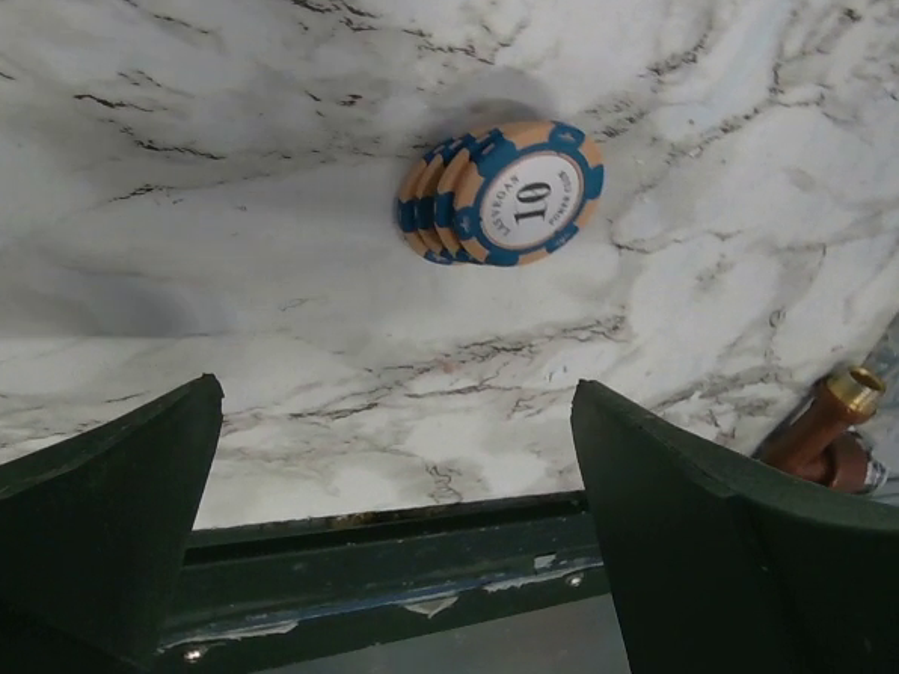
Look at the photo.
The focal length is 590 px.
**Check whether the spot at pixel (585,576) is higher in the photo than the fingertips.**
No.

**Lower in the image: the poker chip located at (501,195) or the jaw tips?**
The jaw tips are lower in the image.

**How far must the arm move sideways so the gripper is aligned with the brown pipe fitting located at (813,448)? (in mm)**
For the brown pipe fitting located at (813,448): 224 millimeters to the right.

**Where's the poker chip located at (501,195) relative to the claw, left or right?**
right

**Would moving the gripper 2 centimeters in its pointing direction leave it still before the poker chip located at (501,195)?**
yes

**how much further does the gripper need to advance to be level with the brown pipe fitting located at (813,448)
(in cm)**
About 7.1 centimeters.

